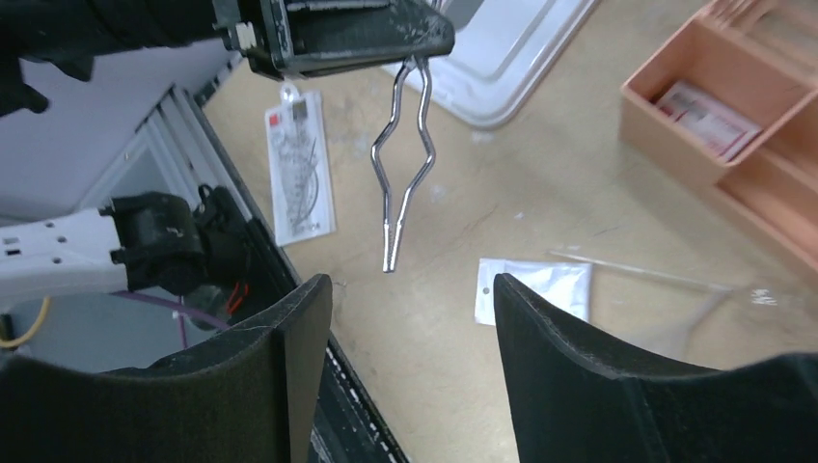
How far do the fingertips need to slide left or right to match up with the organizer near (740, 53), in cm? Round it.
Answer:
Should be 20 centimeters to the right.
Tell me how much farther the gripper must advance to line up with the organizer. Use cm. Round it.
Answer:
About 17 centimeters.
